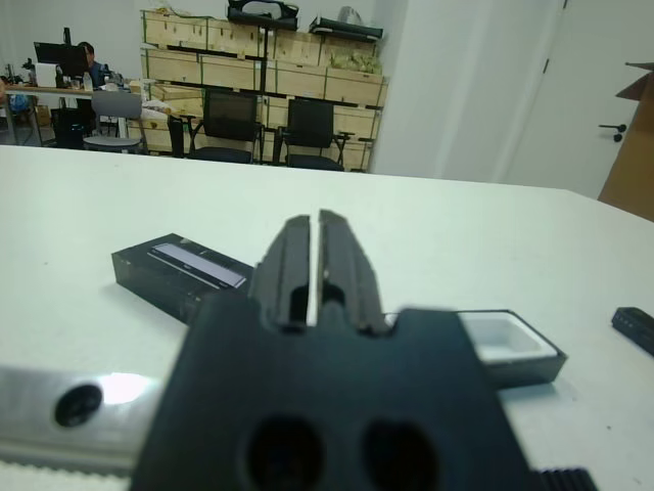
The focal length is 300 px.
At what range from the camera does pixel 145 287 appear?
0.757 ft

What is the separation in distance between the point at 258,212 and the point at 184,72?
10.250 ft

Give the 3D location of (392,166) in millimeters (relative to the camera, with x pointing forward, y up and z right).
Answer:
(3255, 878, 873)

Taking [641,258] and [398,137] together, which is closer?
[641,258]

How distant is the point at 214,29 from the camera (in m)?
2.818

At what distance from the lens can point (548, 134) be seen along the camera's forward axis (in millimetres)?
2641

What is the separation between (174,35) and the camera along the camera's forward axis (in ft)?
9.182

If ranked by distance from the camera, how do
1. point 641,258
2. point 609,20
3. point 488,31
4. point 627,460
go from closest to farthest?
1. point 627,460
2. point 641,258
3. point 609,20
4. point 488,31

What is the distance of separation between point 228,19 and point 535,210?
3.273 m

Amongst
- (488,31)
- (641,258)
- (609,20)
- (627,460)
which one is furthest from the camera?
(488,31)

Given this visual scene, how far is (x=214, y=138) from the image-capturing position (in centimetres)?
260.8

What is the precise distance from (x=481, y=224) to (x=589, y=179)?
8.753 feet

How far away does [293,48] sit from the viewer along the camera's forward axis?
2.986 meters

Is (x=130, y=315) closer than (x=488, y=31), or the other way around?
(x=130, y=315)

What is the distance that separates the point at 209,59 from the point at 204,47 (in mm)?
125

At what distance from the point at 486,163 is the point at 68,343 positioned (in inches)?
143.74

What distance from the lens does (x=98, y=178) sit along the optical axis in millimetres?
471

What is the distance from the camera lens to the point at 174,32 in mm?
2785

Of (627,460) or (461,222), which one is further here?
(461,222)

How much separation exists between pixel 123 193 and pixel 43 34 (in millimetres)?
4109

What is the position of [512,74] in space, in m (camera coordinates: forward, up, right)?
(2.768, 1.612, 1.863)

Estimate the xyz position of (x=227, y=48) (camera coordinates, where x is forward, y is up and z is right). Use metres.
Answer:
(2.895, 1.918, -0.817)

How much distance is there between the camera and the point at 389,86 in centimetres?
294.9
